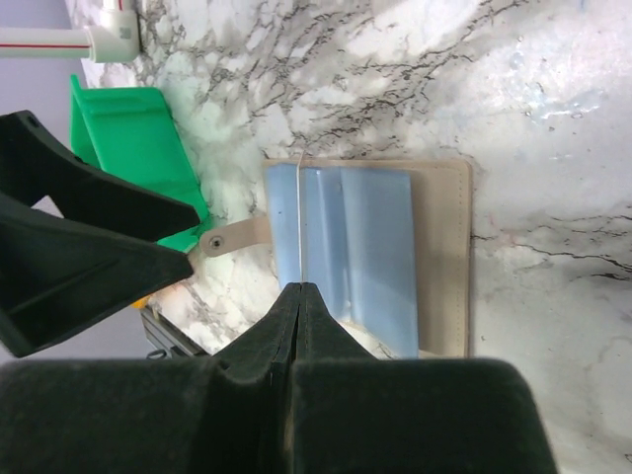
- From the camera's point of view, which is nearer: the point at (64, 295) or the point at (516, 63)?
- The nearer one is the point at (516, 63).
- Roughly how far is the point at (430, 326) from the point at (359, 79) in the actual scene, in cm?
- 13 centimetres
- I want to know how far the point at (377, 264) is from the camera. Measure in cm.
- Around 20 centimetres.
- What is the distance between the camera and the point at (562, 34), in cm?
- About 12 centimetres.
